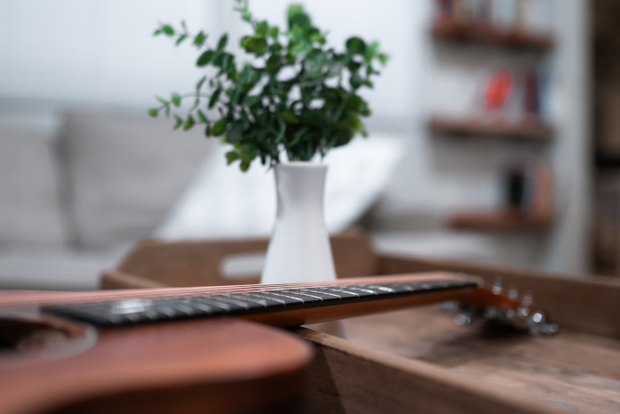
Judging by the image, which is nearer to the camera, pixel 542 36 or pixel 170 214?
pixel 170 214

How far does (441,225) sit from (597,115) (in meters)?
1.36

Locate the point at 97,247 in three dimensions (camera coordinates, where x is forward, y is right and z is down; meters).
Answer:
(1.80, -0.70, 0.13)

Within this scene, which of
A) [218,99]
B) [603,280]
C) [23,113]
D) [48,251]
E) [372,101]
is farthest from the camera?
[372,101]

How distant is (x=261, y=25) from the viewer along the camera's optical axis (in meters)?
0.64

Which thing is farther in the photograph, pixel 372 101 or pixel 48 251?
pixel 372 101

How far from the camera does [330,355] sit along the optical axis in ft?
1.34

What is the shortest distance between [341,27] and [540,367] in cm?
225

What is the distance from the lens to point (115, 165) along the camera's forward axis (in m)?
1.86

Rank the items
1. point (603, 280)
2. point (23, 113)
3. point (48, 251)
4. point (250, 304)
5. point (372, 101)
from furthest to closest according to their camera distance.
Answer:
point (372, 101) → point (23, 113) → point (48, 251) → point (603, 280) → point (250, 304)

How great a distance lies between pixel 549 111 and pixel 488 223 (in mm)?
731

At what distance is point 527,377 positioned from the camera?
590 mm

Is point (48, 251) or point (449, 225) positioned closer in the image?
point (48, 251)

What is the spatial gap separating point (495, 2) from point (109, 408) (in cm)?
301

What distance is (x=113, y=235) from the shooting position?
5.99 ft

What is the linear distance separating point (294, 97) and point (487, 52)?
51.3 inches

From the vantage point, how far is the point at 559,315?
0.85 m

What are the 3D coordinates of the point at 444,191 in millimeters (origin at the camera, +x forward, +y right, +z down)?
(2869, 705, -81)

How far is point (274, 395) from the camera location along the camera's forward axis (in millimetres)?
285

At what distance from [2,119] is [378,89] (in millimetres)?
1650

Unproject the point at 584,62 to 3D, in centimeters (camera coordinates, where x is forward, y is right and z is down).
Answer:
(299, 150, -79)

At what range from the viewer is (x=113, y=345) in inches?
12.2

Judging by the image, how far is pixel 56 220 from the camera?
1.78m
